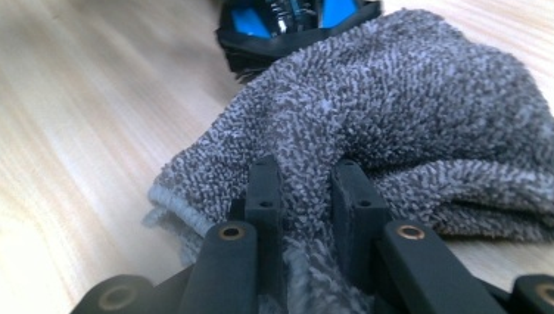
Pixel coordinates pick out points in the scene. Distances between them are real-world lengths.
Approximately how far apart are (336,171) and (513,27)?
14.6cm

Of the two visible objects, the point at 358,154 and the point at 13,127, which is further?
the point at 13,127

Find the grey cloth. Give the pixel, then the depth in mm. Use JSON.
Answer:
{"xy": [405, 112], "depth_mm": 91}

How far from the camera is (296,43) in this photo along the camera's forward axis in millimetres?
108

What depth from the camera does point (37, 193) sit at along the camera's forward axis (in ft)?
0.458

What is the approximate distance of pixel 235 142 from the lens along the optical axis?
0.103 m

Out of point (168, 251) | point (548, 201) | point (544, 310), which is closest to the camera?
point (544, 310)

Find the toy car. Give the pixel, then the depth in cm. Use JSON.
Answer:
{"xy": [295, 15], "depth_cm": 13.8}

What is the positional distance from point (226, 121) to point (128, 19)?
0.129m

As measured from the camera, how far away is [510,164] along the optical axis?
0.297 feet

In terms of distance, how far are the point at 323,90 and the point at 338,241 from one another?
4.4 cm

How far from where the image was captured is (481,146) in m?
0.091

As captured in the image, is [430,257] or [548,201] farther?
[548,201]

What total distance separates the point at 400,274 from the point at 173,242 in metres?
0.084

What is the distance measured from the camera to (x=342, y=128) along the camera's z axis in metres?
0.091

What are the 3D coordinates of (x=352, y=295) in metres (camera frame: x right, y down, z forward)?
(0.018, 0.033, 0.075)

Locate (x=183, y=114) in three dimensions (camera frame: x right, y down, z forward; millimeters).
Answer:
(-45, -20, 154)

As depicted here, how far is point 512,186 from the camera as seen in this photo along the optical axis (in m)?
0.087

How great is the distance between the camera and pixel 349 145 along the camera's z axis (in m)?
0.093
